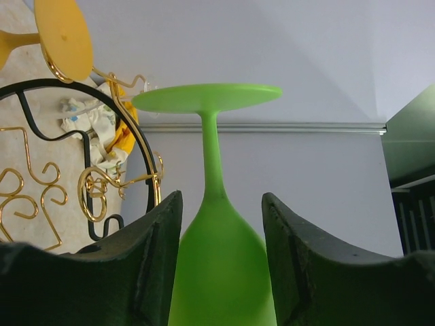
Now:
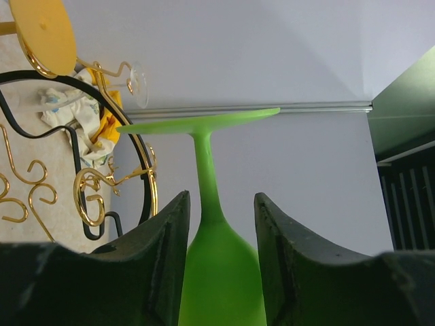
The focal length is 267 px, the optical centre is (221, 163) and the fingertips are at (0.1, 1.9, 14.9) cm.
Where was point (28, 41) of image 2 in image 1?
[49, 49]
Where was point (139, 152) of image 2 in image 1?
[145, 157]
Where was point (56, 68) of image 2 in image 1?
[72, 74]
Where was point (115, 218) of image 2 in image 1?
[119, 221]
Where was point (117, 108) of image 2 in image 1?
[130, 118]
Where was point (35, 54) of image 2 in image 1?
[53, 61]
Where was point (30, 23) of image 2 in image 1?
[52, 34]
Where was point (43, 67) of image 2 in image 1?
[61, 73]
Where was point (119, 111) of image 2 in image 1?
[132, 122]
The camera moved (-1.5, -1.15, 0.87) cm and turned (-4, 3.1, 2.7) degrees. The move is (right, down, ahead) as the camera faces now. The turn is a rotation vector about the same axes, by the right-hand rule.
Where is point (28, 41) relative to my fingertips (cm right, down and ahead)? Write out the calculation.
In image 1: (49, 49)
Lens distortion: small
Without the rotation = (49, 49) rotated by (4, -3.1, -2.7) degrees = (15, 31)
Parallax in x = 15 − 28 = -13 px
Pixels from centre = 15 − 221 = -206 px
Depth = (focal length × move right − pixels from centre × move ahead) / parallax = (267 × (-1.5) − (-206) × 0.87) / (-13) = (-400.5 − (-179.22)) / (-13) = -221.28 / (-13) = 17.0 cm
Right of the camera ≈ -12.4 cm
Down from the camera ≈ -7.9 cm
Offset = (right, down, depth) − fingertips = (-12.4, -7.9, 17.0) − (0.1, 1.9, 14.9) = (-12.5, -9.8, 2.1) cm
Would closing now pinch that exact spot? no
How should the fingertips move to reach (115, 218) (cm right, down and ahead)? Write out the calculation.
In image 1: (119, 221)
Lens distortion: small
Without the rotation = (119, 221) rotated by (4, -3.1, -2.7) degrees = (106, 208)
Parallax in y = 208 − 218 = -10 px
Pixels from centre = 208 − 163 = 45 px
Depth = (focal length × move down − pixels from centre × move ahead) / parallax = (267 × (-1.15) − 45 × 0.87) / (-10) = (-307.05 − 39.15) / (-10) = -346.2 / (-10) = 34.6 cm
Right of the camera = (x − centre x) × depth / focal length = (115 − 221) × 34.6 / 267 = -13.7 cm
Down from the camera = (y − centre y) × depth / focal length = (218 − 163) × 34.6 / 267 = 7.1 cm
Offset = (right, down, depth) − fingertips = (-13.7, 7.1, 34.6) − (0.1, 1.9, 14.9) = (-13.8, 5.2, 19.7) cm
Would closing now pinch that exact spot? no
